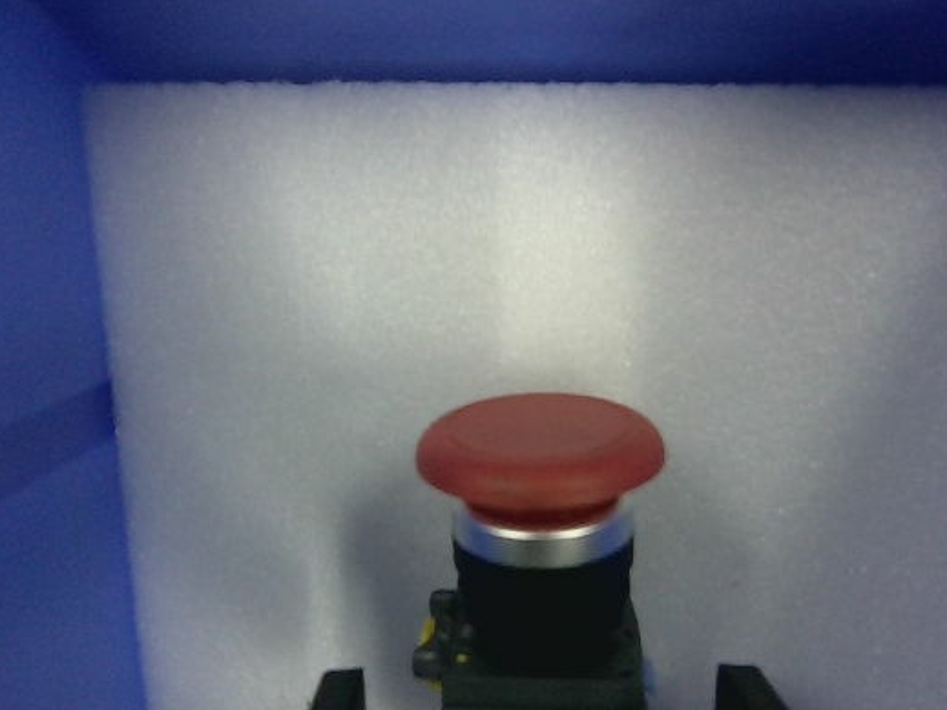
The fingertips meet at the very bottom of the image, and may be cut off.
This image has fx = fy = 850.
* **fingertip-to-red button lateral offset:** left by 3 millimetres
